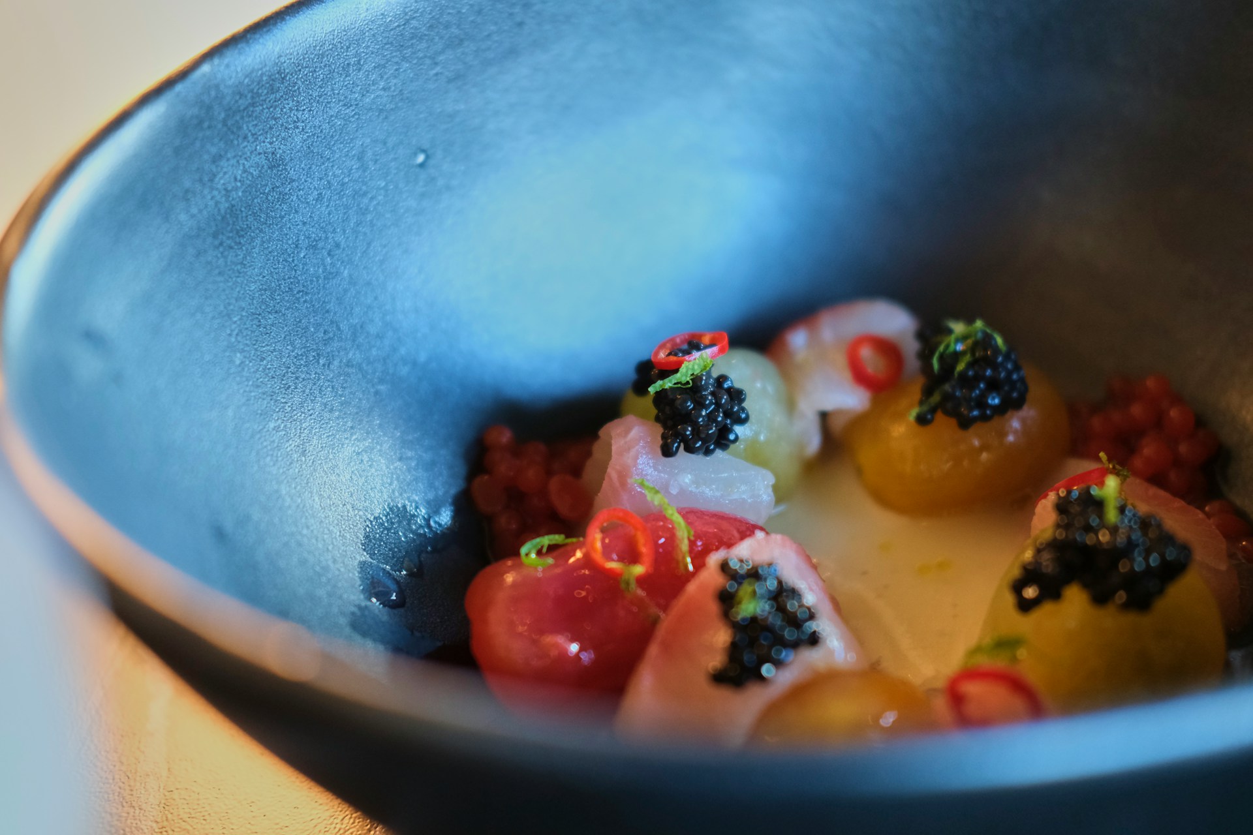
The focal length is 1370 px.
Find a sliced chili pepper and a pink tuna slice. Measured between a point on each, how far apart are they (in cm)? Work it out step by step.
Sliced chili pepper: pixel (991, 696), depth ≈ 15.5 cm
Pink tuna slice: pixel (703, 649), depth ≈ 16.3 cm
Gap across the image ≈ 3.2 cm
Depth gap = 16.3 - 15.5 = 0.8 cm
Distance = √(gap across the image² + depth gap²) = √(3.2² + 0.8²) = 3.3 cm
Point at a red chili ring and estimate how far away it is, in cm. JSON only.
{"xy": [991, 676], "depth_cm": 15.7}
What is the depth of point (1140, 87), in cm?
21.2
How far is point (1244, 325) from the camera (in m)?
0.210
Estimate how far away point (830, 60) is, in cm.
21.9
